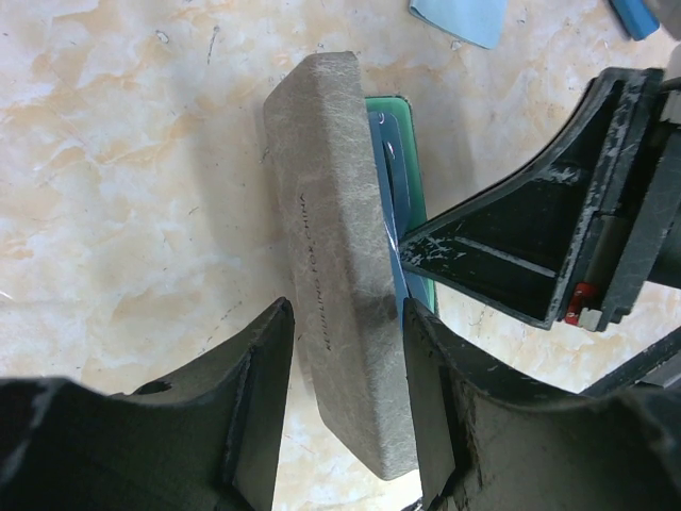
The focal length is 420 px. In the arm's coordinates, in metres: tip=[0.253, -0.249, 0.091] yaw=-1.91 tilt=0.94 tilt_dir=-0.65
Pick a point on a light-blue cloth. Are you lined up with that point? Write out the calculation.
Light-blue cloth: pixel (474, 21)
Where the gripper would land if lowered straight down: (348, 309)
Offset right in the image ≈ 0.112 m
Offset up in the image ≈ 0.166 m
Image right, in the arm's axes = (cos(yaw), sin(yaw)) = (cos(-1.91), sin(-1.91)) = (-0.333, -0.943)
Image up, in the arm's axes = (-sin(yaw), cos(yaw)) = (0.943, -0.333)
Move = offset right · image right + offset up · image up = 0.112 · (-0.333, -0.943) + 0.166 · (0.943, -0.333) = (0.119, -0.161) m
New position = tip + move = (0.253, -0.249) + (0.119, -0.161) = (0.372, -0.410) m
Distance to move = √(0.119² + (-0.161)²) = 0.200 m
Lined up (within 0.02 m)? 0.200 ≥ 0.02, so no
